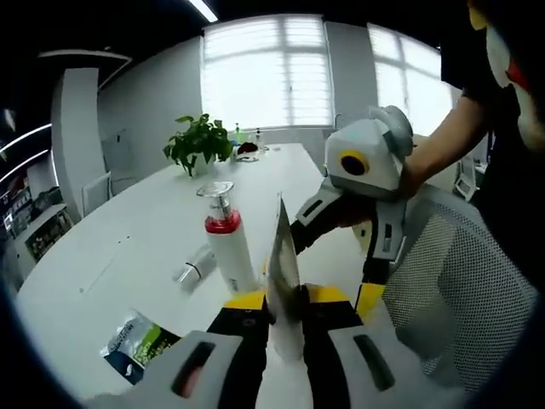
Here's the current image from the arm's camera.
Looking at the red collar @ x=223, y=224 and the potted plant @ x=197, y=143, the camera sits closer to the red collar.
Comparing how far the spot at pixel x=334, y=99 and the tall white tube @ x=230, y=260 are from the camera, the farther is the spot at pixel x=334, y=99.
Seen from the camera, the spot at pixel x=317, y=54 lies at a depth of 1.76 m.
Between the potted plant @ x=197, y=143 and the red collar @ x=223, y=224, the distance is 0.74 m.
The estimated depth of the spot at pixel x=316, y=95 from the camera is 2.03 m.
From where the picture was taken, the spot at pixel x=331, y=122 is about 2.17 m away.
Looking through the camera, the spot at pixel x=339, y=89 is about 1.93 m away.
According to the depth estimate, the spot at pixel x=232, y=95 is 2.06 m from the camera.
